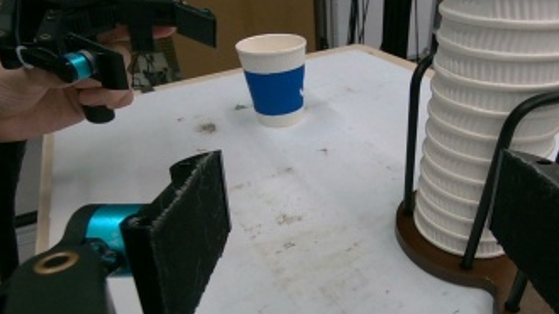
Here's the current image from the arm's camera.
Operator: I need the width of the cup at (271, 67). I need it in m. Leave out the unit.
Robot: 0.063
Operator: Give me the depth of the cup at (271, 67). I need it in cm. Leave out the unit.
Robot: 39.6
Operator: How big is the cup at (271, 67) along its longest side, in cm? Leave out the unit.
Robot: 11.1
